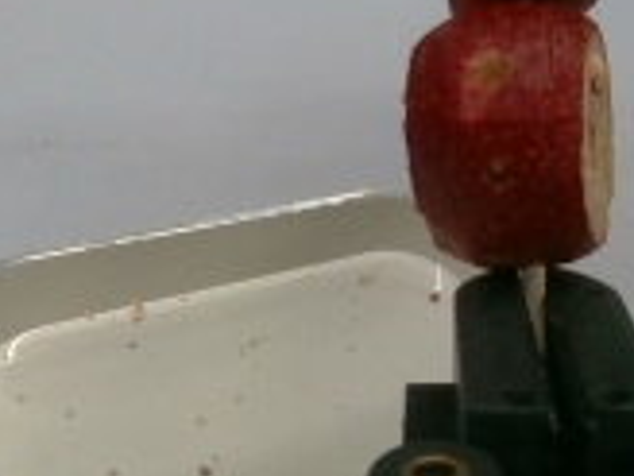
the point at (83,234) behind the skewered fruit at (512,141) (depth) (inches) = 6.3
depth order the point at (384,195) vs the point at (489,435) - farther = point at (384,195)
camera depth of the point at (326,71) (inches) = 12.9
more remote of the point at (593,141) and the point at (160,148) = point at (160,148)
lens-to-point at (40,164) distance (inches) = 10.4
